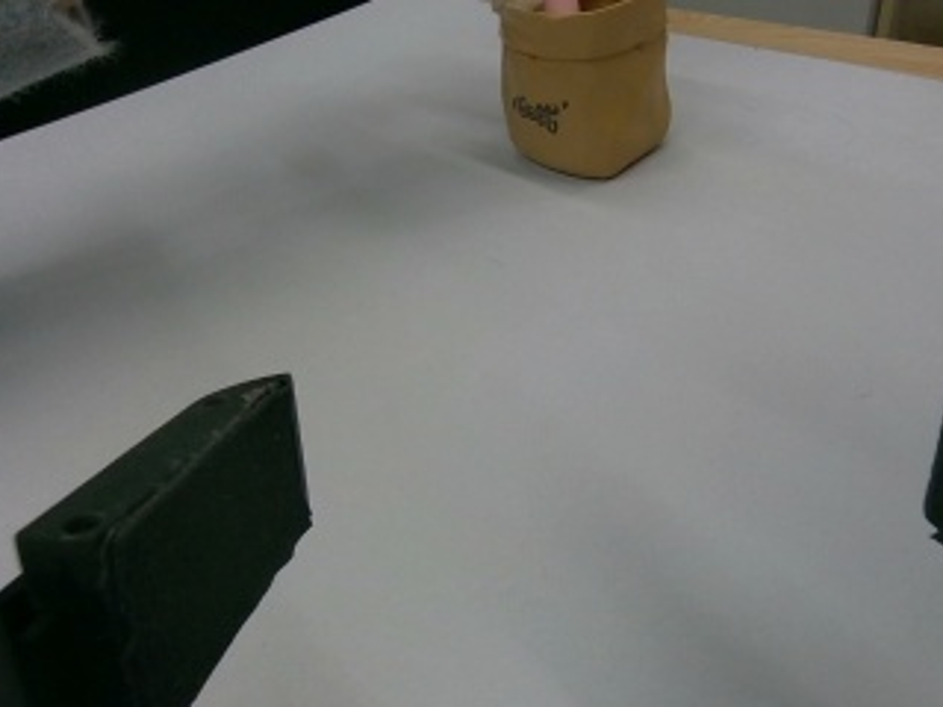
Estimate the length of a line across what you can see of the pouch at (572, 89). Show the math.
Physical size ≈ 7.8 cm
Edges: (502, 89), (667, 89)
Size in pixels = 667 - 502 = 165 px
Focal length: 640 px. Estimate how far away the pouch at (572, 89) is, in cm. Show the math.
Depth = focal length * physical size / size in pixels = 640 * 7.8 / 165 = 30.3 cm
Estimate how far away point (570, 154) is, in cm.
30.3
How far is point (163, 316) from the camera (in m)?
0.282
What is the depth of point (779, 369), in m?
0.206
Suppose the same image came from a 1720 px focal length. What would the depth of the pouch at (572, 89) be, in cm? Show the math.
Depth = focal length * physical size / size in pixels = 1720 * 7.8 / 165 = 81.3 cm
